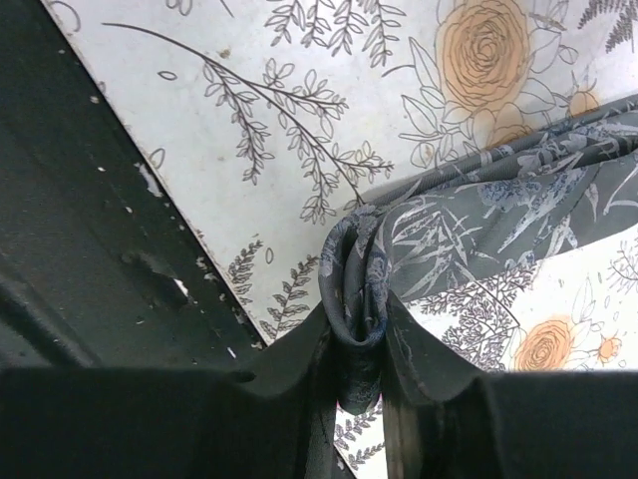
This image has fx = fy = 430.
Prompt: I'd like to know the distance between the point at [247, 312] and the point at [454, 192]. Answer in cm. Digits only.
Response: 8.2

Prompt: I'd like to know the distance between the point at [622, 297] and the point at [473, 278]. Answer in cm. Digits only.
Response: 11.7

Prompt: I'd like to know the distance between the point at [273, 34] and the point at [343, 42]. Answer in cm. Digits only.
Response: 2.1

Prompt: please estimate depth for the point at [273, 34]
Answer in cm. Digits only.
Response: 12.0

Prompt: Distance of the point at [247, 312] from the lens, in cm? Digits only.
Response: 14.3

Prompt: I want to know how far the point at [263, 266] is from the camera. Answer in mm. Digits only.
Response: 140

